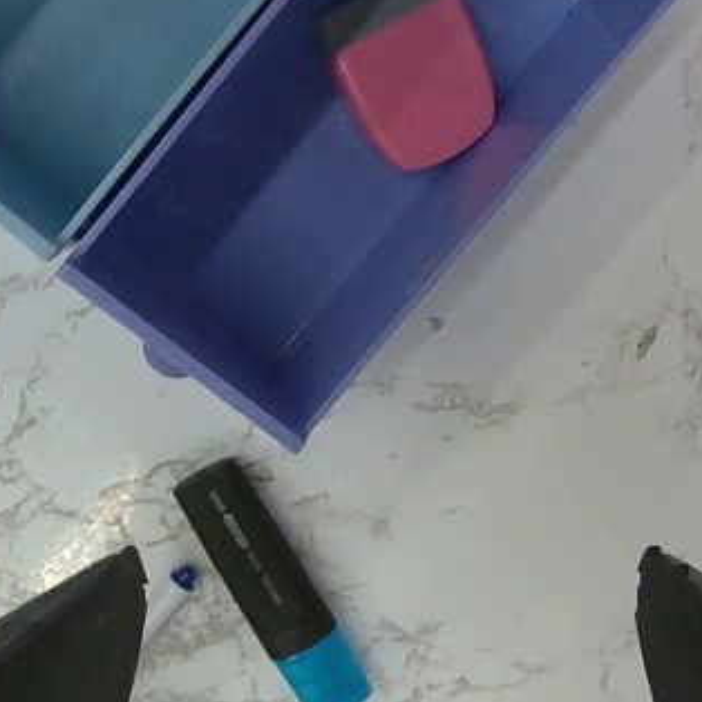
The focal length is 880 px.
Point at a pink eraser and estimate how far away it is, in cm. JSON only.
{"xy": [414, 68], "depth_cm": 25.6}
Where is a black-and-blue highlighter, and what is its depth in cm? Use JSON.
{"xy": [273, 620], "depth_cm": 30.9}
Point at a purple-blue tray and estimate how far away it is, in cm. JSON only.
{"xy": [273, 240], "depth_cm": 28.4}
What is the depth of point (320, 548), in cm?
32.2
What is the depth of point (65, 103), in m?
0.262
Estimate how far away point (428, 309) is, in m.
0.304
